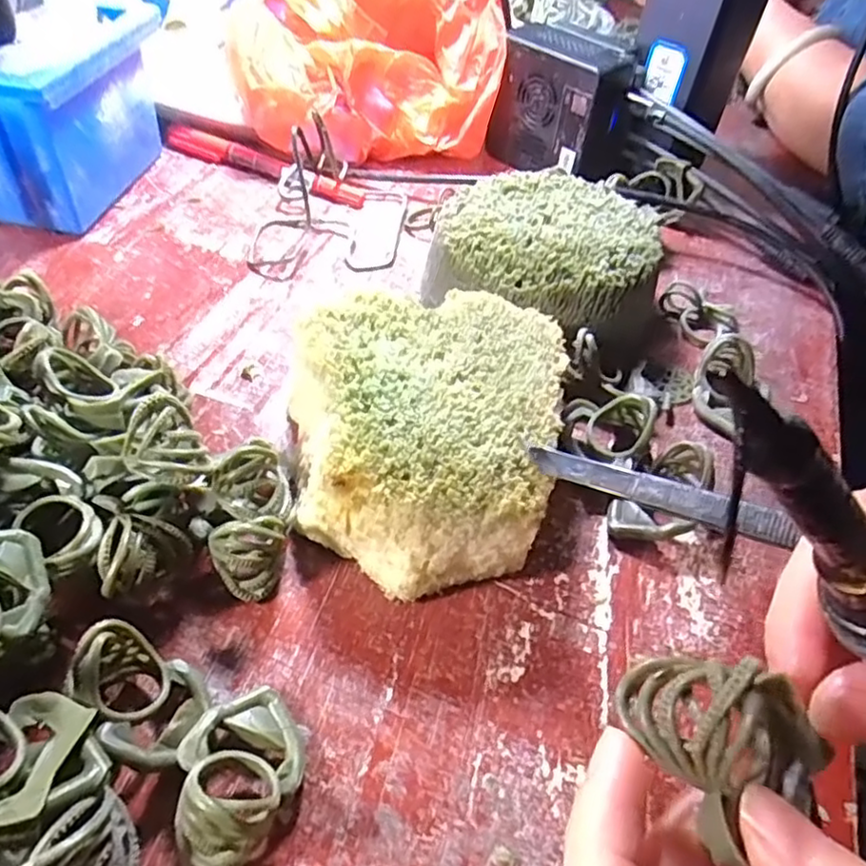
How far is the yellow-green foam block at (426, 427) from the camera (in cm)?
23.5
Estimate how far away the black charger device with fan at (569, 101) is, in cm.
40.3
